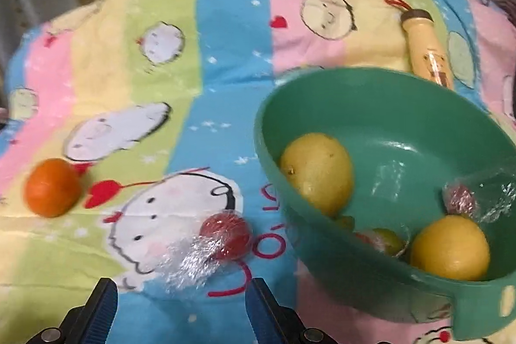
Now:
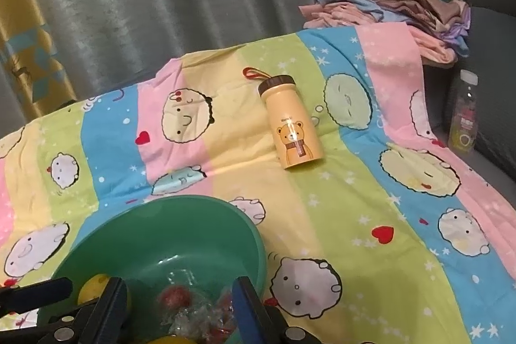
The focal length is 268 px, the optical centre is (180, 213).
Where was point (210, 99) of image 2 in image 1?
[351, 8]
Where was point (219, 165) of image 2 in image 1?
hidden
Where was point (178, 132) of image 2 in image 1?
[323, 26]
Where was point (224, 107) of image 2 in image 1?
[365, 20]
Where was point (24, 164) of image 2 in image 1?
[104, 34]
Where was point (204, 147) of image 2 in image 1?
[344, 51]
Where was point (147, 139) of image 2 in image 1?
[283, 25]
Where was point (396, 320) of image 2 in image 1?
out of view
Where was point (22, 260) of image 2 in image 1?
[97, 141]
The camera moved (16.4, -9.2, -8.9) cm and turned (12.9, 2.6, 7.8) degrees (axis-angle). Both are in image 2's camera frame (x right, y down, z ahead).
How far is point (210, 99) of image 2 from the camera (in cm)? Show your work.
In image 1: (351, 8)
Lens distortion: too large to triangulate
Estimated depth ≈ 43.2 cm
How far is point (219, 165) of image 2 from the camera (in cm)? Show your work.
In image 1: hidden, so can't triangulate
Estimated depth ≈ 46.8 cm
